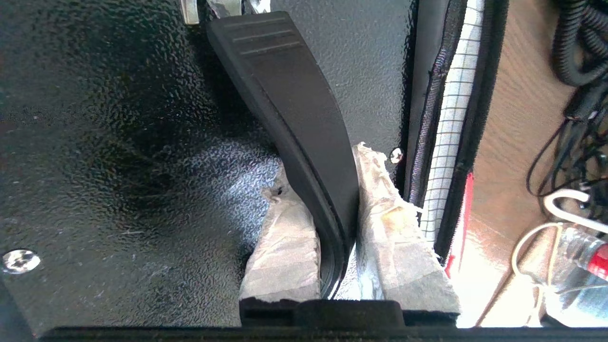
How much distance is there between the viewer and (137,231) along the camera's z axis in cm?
24.8

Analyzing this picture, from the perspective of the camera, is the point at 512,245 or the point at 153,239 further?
the point at 512,245

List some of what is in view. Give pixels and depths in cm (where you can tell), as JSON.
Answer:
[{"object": "case", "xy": [109, 142], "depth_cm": 21.3}, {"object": "camouflage bag", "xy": [448, 142]}]

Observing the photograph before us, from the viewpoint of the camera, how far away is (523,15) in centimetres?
36.8

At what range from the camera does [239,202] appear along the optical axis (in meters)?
0.285

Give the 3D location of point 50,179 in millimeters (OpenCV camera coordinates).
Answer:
(-171, 5, 203)

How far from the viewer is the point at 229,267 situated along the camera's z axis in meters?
0.309

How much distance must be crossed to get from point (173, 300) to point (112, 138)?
0.540 ft

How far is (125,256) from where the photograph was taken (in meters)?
0.251

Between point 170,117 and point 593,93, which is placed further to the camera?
point 593,93

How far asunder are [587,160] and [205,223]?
683 mm

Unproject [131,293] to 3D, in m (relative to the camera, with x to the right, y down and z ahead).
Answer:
(-0.153, 0.106, 0.266)

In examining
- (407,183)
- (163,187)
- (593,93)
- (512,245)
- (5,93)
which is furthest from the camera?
(512,245)

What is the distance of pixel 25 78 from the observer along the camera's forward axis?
18.6cm

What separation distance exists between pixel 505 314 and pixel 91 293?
77.2 centimetres

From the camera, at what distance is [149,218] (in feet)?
0.814

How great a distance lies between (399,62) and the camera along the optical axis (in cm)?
32.8

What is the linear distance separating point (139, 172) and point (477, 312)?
67.7 cm
